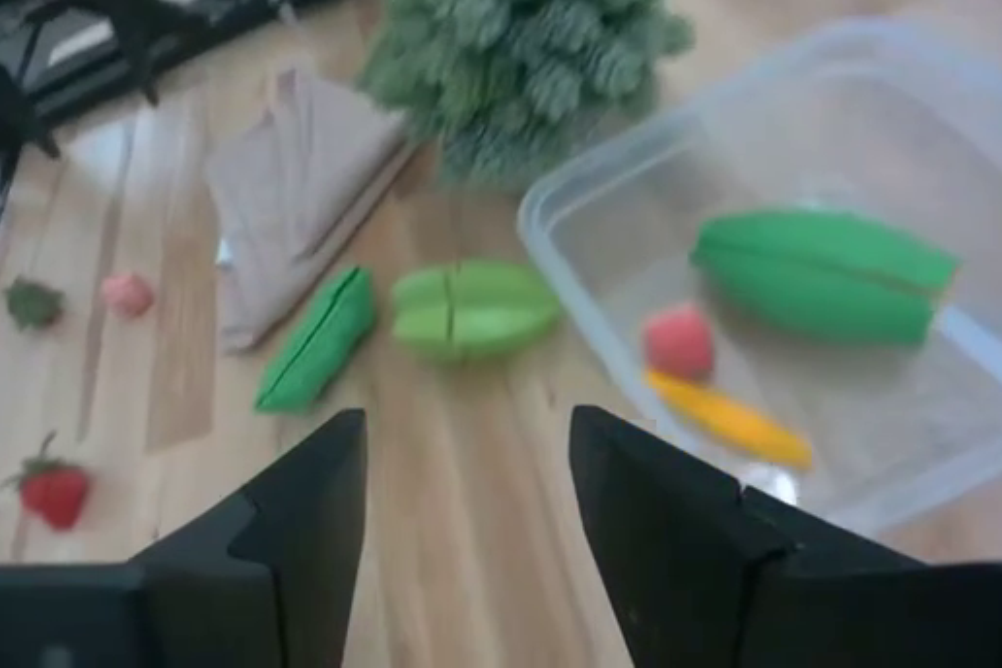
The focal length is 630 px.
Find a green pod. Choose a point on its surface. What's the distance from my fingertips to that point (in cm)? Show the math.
Where the fingertips would meet: at (471, 429), depth ≈ 10.9 cm
Green pod: at (824, 276), depth ≈ 22.7 cm
Forward = object depth - fingertip depth = 22.7 - 10.9 = 11.8 cm
Right of the fingertips ≈ 14.0 cm
Down from the fingertips ≈ -3.5 cm
Straight-line distance = √(forward² + right² + down²) = √(11.8² + 14.0² + (-3.5)²) = 18.6 cm
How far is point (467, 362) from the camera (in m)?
0.316
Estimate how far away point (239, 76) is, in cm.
54.5
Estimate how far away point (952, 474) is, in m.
0.166
